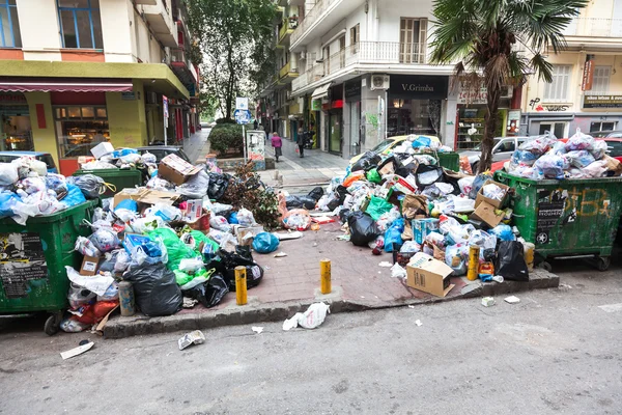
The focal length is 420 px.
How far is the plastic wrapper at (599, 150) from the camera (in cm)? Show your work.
Opposite edges: (599, 138), (599, 159)
True size: about 28.7 cm
Size in the image = 159 - 138 = 21 px
Distance from the camera = focal length * true size / size in the image = 420 * 28.7 / 21 = 574.0 cm
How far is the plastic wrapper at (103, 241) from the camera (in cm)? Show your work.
Opposite edges: (90, 239), (119, 239)
True size: about 34.1 cm
Size in the image = 119 - 90 = 29 px
Distance from the camera = focal length * true size / size in the image = 420 * 34.1 / 29 = 493.9 cm
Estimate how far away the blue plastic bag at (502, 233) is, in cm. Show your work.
Opposite edges: (489, 232), (513, 232)
True size: about 33.2 cm
Size in the image = 513 - 489 = 24 px
Distance from the camera = focal length * true size / size in the image = 420 * 33.2 / 24 = 581.0 cm
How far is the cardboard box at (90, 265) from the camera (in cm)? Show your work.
Opposite edges: (80, 266), (98, 265)
True size: about 20.1 cm
Size in the image = sqrt((98 - 80)^2 + (266 - 265)^2) = 18 px
Distance from the camera = focal length * true size / size in the image = 420 * 20.1 / 18 = 469.0 cm
